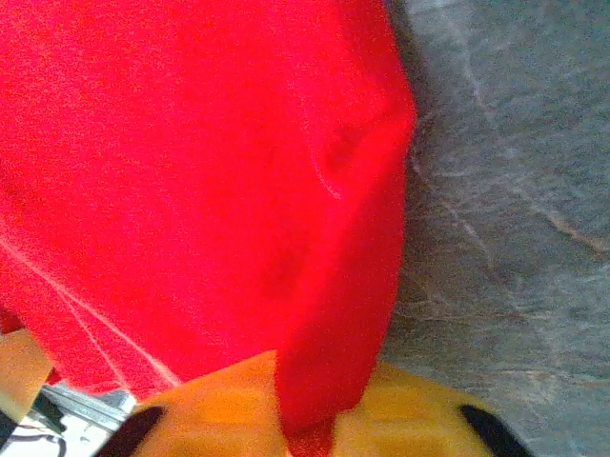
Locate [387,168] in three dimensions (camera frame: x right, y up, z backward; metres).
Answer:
(0.012, 0.008, -0.055)

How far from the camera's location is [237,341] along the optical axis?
0.10 m

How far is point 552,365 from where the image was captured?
0.07m

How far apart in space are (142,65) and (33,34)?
0.081 ft

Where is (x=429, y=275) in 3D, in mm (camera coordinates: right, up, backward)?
(22, -9, -67)

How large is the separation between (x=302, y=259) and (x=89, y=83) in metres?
0.05

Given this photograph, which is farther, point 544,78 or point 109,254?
point 109,254

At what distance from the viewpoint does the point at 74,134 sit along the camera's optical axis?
81mm

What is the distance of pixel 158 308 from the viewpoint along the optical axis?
0.347ft

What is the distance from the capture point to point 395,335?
0.08 m

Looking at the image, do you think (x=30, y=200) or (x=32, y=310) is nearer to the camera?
(x=30, y=200)

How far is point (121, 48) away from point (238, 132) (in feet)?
0.08

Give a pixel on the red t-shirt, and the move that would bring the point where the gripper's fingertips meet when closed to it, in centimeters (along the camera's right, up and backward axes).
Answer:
[191,190], offset (-2.5, 4.2, 1.6)

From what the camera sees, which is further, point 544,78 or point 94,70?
point 94,70

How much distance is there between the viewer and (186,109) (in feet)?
0.22

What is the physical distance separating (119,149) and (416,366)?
8.0 centimetres

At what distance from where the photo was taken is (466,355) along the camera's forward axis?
74mm

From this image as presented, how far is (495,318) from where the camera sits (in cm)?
6.6
